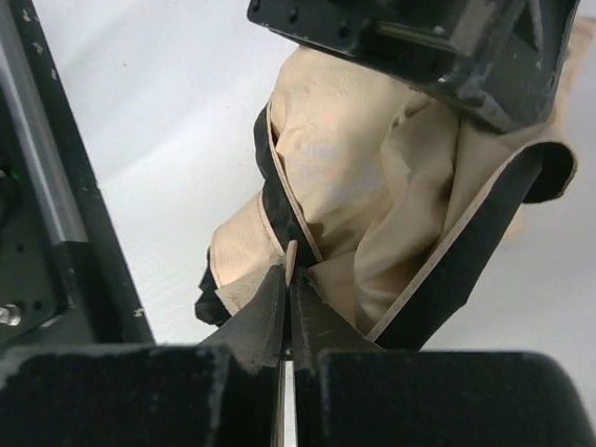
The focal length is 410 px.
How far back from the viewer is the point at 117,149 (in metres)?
0.268

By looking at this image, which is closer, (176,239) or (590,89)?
(590,89)

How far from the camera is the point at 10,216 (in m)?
0.276

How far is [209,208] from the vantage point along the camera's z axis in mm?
242

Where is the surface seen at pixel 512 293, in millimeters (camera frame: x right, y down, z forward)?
(99, 32, 190)

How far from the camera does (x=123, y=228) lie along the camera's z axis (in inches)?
10.25

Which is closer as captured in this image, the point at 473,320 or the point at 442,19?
the point at 442,19

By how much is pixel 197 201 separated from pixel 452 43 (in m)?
0.190

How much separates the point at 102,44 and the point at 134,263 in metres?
0.154

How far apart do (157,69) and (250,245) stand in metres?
0.168

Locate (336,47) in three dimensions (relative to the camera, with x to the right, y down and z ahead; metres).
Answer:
(0.008, -0.039, 0.090)

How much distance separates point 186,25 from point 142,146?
82 millimetres

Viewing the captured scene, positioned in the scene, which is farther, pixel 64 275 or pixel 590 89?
pixel 64 275

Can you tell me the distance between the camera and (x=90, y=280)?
26.6 cm

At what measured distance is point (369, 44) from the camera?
0.286 feet

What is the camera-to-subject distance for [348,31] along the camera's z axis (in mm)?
87

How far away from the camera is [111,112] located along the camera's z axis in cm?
27.2

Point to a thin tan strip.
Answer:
[290,255]
